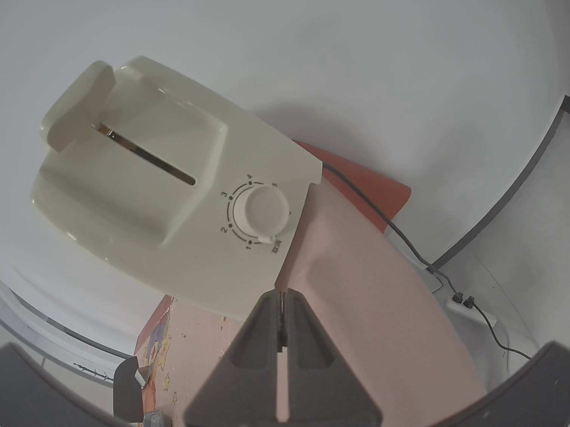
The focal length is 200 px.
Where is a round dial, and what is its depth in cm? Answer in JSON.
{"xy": [260, 207], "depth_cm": 10.5}
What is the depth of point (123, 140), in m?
0.085
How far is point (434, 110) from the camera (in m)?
0.266
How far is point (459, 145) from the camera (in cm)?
30.5
